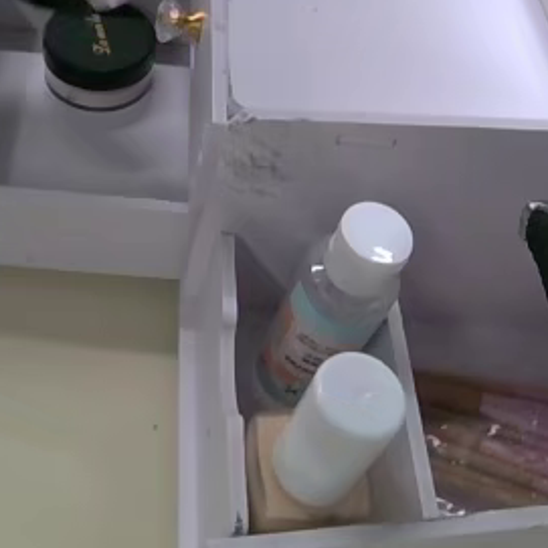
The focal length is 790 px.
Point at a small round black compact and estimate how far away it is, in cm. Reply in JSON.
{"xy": [100, 55], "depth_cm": 36.3}
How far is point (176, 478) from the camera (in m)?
0.289
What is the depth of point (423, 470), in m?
0.227
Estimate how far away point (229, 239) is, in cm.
28.4
